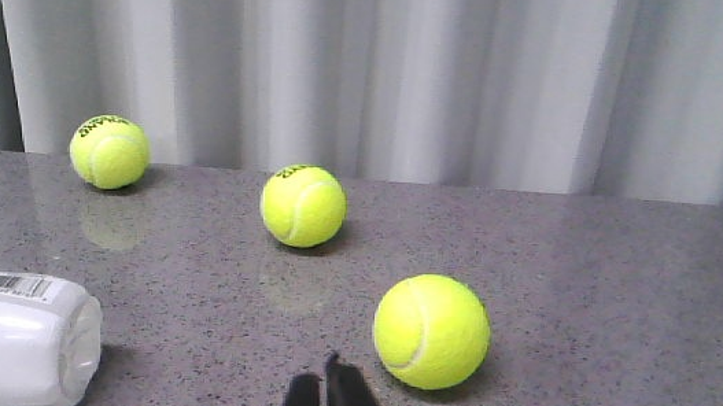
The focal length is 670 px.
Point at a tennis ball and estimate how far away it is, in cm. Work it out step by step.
Position in the image: (431, 320)
Opposite edges: (389, 290), (472, 372)
Size in pixels = √((472 - 389)² + (372 - 290)²) = 117 px
Real size ≈ 6.5 cm
Distance = focal length · real size / size in pixels = 670 · 6.5 / 117 = 37.2 cm
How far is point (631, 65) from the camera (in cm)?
64.3
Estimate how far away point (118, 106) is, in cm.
69.9
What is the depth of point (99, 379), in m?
0.395
